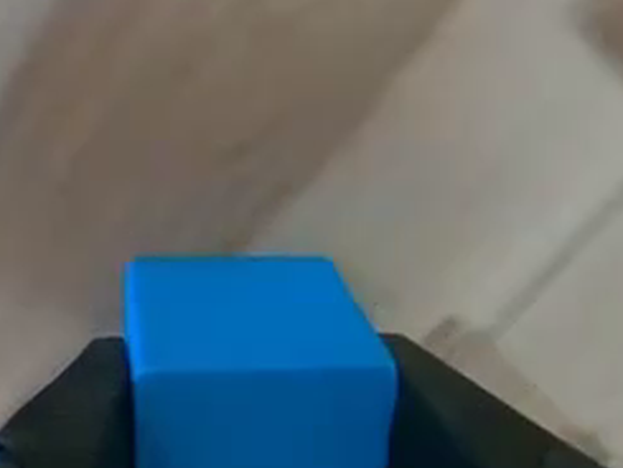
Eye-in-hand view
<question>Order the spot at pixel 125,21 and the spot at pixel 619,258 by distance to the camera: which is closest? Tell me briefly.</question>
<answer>That would be the spot at pixel 125,21.</answer>
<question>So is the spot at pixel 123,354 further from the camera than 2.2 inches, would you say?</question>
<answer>yes</answer>
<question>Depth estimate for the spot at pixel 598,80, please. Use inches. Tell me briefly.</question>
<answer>Depth: 4.8 inches.</answer>
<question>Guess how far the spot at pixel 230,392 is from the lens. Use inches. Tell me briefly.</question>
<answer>Roughly 3.6 inches from the viewpoint.</answer>
